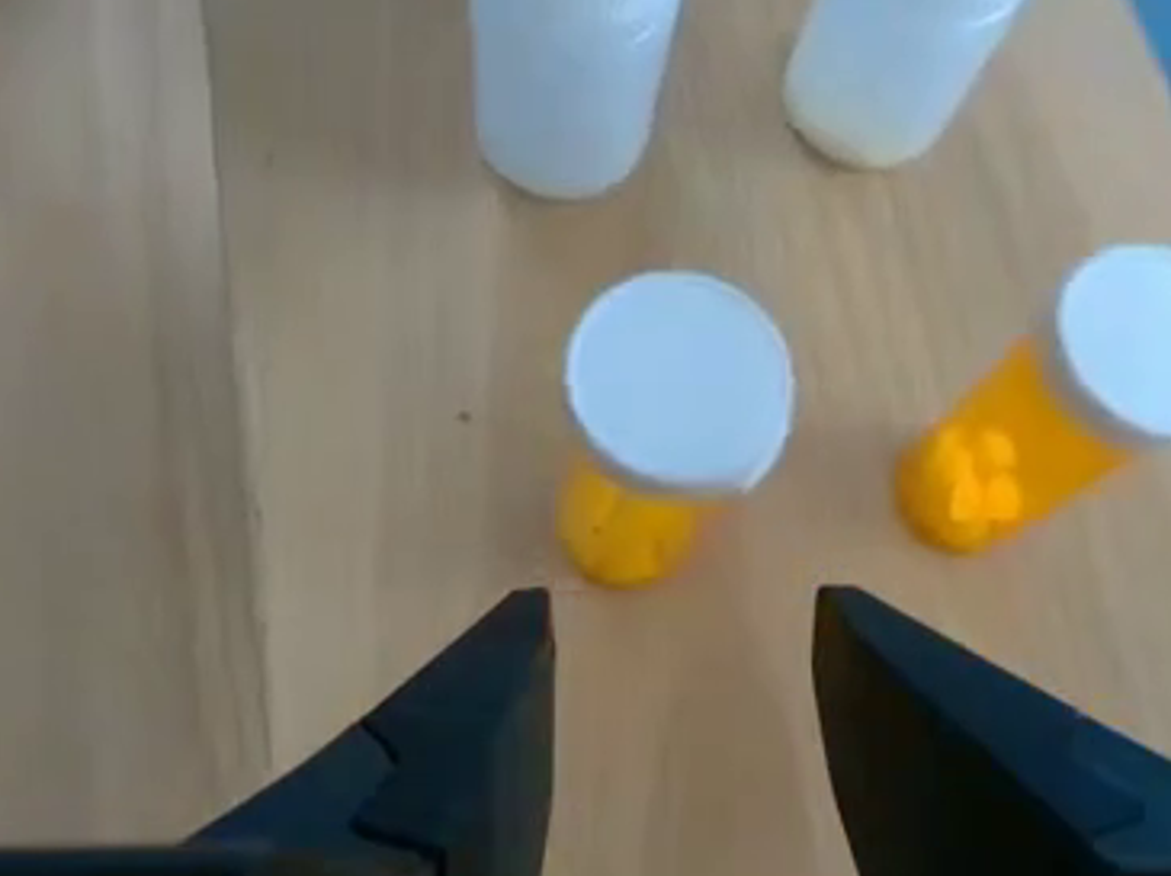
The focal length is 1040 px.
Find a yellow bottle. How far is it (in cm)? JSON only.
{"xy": [1134, 380], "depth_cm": 12.4}
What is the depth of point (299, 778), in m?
0.07
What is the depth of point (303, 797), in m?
0.06
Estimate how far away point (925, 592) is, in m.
0.17
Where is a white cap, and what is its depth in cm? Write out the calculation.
Position in the image: (678, 351)
Endpoints: (566, 383), (790, 383)
Size in pixels = 790 - 566 = 224 px
Actual size: about 2.6 cm
Depth = focal length * actual size / size in pixels = 1040 * 2.6 / 224 = 12.1 cm
